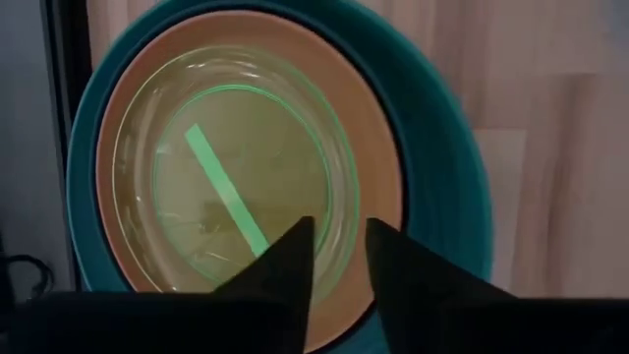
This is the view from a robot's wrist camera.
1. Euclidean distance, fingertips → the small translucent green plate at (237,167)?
0.087 m away.
